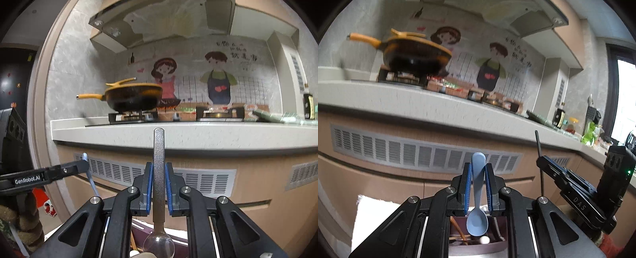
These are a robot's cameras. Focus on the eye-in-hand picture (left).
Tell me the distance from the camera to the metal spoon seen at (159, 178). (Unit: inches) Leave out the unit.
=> 4.5
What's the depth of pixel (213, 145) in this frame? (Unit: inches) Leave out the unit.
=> 9.0
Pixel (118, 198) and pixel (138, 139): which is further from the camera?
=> pixel (138, 139)
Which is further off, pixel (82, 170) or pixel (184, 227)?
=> pixel (184, 227)
